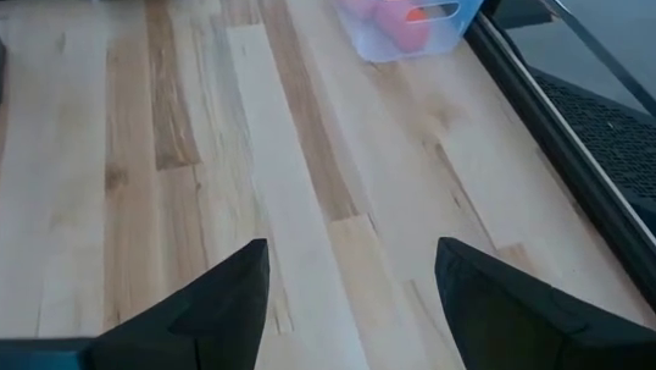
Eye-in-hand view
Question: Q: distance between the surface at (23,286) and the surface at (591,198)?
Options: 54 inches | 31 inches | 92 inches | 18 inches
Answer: 18 inches

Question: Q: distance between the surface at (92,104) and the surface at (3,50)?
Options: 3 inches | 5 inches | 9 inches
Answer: 5 inches

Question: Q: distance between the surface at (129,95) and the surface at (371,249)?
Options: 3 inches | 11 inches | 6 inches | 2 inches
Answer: 11 inches

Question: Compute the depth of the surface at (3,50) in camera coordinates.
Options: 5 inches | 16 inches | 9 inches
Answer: 16 inches

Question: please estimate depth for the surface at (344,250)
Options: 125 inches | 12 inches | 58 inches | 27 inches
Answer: 12 inches

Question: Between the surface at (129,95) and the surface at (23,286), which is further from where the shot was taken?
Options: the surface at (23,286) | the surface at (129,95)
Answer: the surface at (129,95)

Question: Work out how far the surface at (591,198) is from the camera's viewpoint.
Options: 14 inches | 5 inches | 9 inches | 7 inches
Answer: 14 inches

